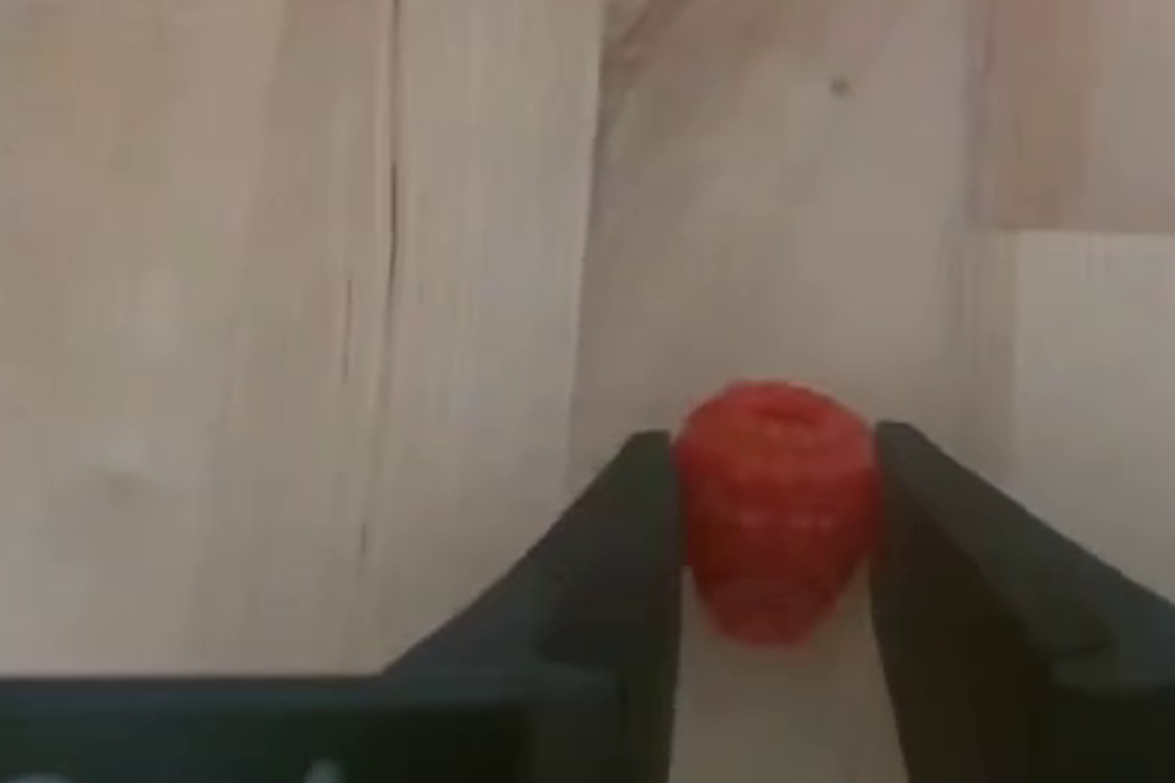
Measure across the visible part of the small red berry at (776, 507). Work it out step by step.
Actual span ≈ 2.7 cm
Endpoints: (776, 382), (776, 644)
Span in the image = 644 - 382 = 262 px
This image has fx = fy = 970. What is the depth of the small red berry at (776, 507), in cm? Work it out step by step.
Distance from the camera = focal length * actual span / span in the image = 970 * 2.7 / 262 = 10.0 cm
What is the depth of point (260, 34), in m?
0.128
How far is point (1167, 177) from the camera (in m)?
0.110
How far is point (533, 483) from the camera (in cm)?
11.4
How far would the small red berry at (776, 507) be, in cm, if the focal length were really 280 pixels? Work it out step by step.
Distance from the camera = focal length * actual span / span in the image = 280 * 2.7 / 262 = 2.9 cm
